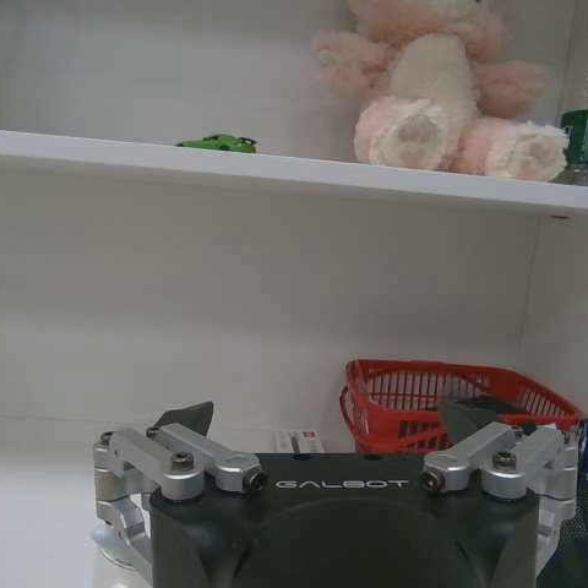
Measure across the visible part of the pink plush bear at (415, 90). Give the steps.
Real size ≈ 22.0 cm
Opposite edges: (336, 90), (540, 90)
Size in the image = 540 - 336 = 204 px
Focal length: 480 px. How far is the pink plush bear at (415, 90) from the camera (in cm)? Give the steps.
Depth = focal length * real size / size in the image = 480 * 22.0 / 204 = 51.8 cm
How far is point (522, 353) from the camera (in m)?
0.67
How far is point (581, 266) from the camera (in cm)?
56.0
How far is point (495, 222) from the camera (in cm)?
64.7
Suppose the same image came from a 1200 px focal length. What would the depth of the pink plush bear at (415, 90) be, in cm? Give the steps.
Depth = focal length * real size / size in the image = 1200 * 22.0 / 204 = 129.4 cm
